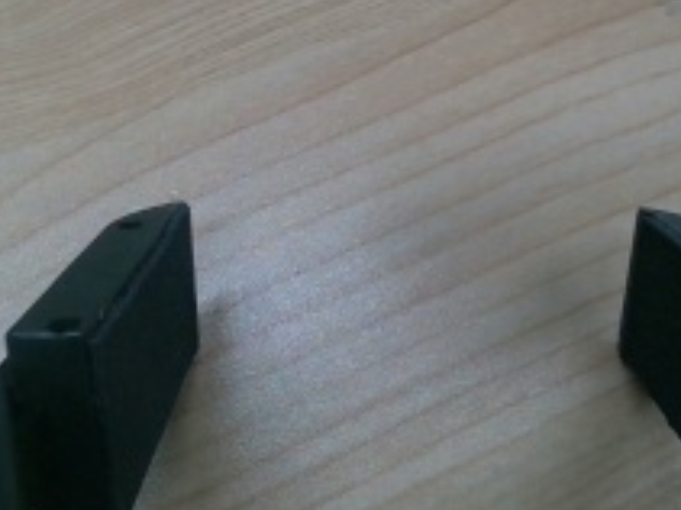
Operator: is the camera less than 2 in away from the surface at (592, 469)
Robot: No
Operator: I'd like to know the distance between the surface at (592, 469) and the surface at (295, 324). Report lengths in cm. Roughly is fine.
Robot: Roughly 5 cm.
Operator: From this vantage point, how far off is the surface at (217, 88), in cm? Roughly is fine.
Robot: Roughly 13 cm.
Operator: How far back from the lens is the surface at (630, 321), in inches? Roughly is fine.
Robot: The camera is 4 in from the surface at (630, 321).
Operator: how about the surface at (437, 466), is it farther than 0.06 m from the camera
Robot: Yes
